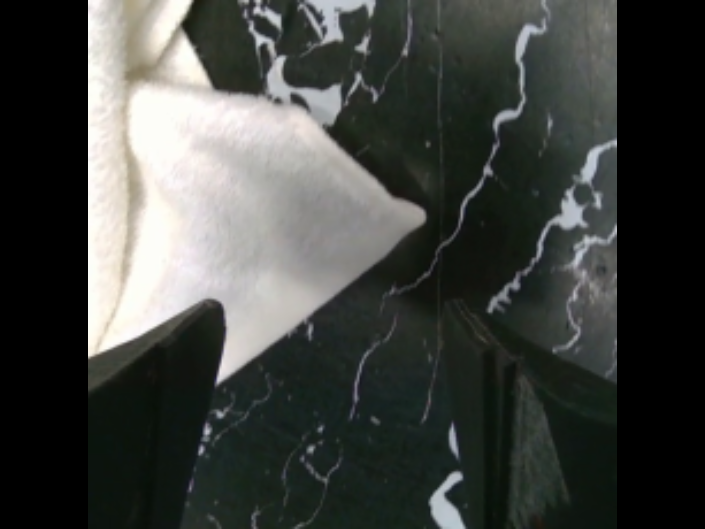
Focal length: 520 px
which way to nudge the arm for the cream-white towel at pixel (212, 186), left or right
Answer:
left
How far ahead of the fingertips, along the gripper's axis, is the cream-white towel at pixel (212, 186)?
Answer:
4.6 cm
